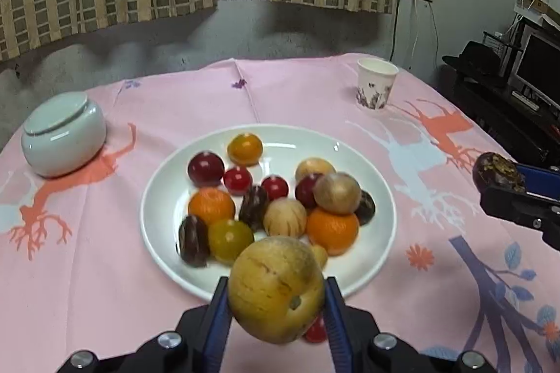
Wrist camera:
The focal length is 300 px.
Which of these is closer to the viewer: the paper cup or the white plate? The white plate.
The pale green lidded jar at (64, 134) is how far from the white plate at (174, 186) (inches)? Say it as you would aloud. Seven inches.
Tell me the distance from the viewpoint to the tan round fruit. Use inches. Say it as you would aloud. Four inches.
